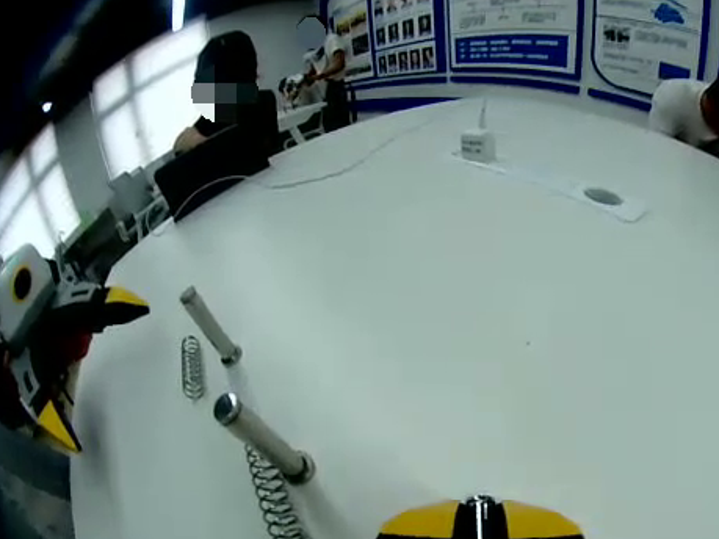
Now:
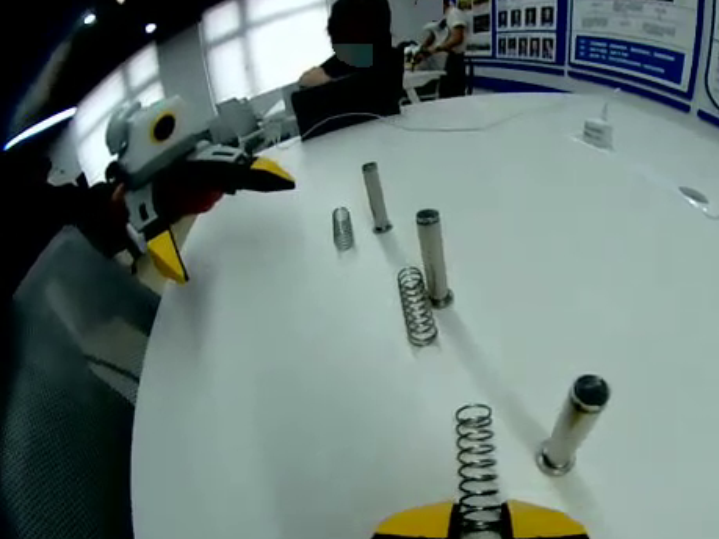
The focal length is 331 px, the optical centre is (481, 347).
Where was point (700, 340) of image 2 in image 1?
[645, 434]
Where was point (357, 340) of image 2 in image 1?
[232, 537]
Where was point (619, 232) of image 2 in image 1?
[515, 288]
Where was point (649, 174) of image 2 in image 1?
[545, 183]
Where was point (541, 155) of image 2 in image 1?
[412, 192]
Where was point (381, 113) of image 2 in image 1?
[247, 173]
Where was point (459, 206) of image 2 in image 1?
[312, 300]
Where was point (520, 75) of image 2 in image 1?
[403, 91]
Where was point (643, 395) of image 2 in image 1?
out of view
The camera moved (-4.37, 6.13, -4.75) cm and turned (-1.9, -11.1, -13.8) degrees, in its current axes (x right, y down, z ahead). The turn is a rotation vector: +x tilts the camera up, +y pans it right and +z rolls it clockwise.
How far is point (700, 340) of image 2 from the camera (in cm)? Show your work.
Same point in image 1: (645, 434)
Lens distortion: too large to triangulate
Depth by eye ≈ 17.1 cm
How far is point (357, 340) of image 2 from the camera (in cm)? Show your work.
Same point in image 1: (232, 537)
Lens distortion: too large to triangulate
Depth by eye ≈ 17.5 cm
